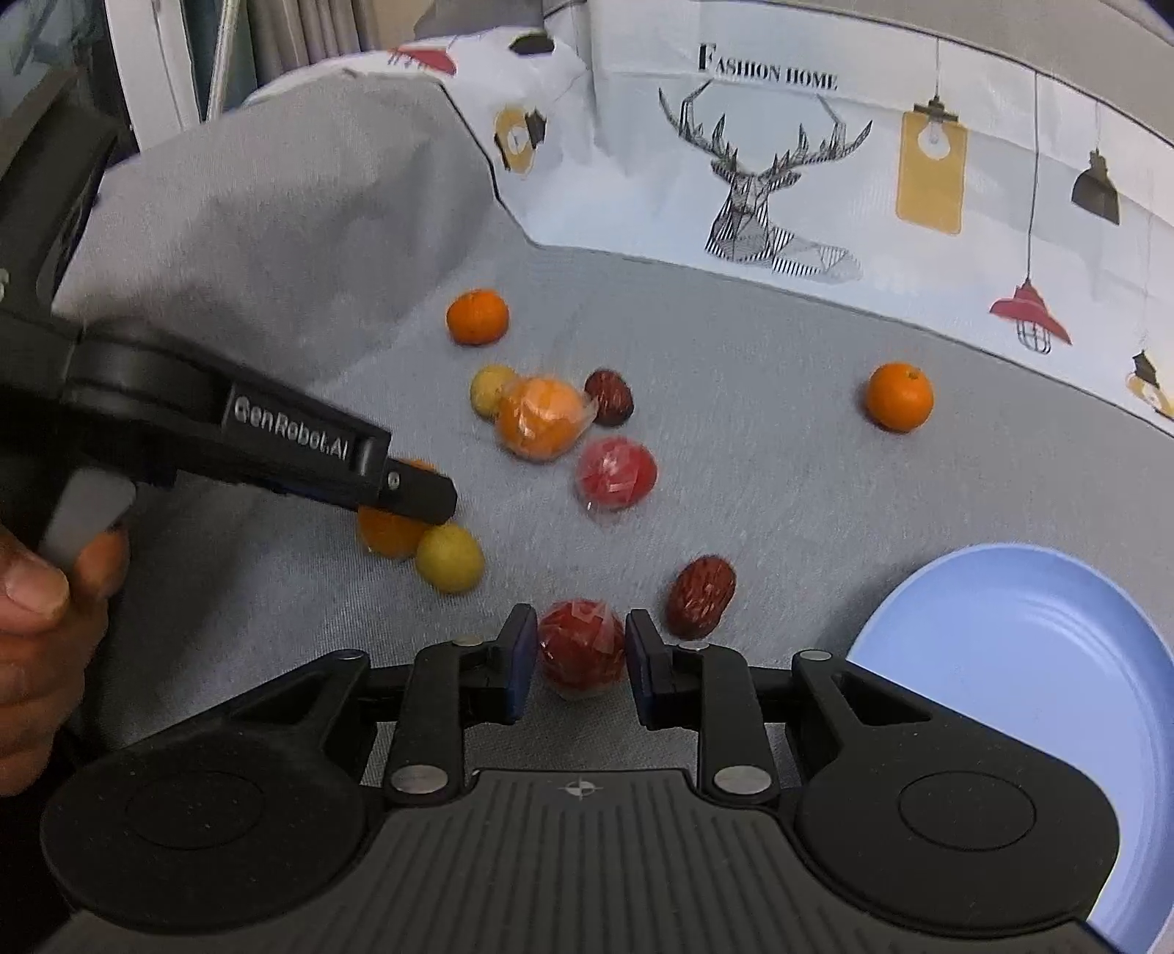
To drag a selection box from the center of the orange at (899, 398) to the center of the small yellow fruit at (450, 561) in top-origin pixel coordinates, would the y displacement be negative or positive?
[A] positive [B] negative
[A]
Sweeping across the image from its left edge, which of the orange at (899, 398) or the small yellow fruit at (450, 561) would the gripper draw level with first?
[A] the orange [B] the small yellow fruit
[B]
